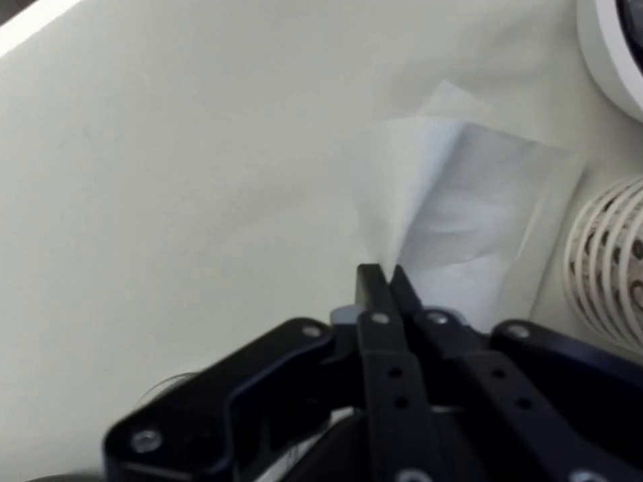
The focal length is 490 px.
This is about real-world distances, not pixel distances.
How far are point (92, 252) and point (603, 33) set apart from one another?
0.23 meters

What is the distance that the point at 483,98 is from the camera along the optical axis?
0.24 metres

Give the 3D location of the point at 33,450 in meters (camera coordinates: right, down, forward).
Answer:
(-0.135, 0.099, 0.222)

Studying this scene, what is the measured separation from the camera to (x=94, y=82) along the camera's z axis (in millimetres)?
216

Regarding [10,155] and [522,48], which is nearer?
[10,155]

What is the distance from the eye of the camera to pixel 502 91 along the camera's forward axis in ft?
0.79

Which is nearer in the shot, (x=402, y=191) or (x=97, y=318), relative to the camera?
(x=402, y=191)

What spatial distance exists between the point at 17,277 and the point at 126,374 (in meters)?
0.07

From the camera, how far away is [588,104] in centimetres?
24.8

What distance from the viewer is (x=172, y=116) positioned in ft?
0.73

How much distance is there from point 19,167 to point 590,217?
0.864 ft

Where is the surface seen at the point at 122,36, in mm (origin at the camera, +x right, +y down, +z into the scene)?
(-90, -93, 217)

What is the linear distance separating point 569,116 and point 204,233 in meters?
0.18

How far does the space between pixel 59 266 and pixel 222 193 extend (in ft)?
0.27

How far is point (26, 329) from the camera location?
0.715 ft

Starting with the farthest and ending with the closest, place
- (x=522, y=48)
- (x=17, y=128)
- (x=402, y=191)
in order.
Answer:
(x=522, y=48), (x=17, y=128), (x=402, y=191)

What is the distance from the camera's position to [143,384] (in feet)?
0.74

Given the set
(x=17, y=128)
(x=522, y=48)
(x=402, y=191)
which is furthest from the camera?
(x=522, y=48)

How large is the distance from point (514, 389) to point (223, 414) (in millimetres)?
55

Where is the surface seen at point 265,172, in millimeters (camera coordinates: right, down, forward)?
(-26, -32, 229)

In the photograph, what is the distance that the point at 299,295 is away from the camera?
23.4 cm

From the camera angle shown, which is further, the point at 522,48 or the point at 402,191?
the point at 522,48

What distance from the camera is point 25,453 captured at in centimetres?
22.1
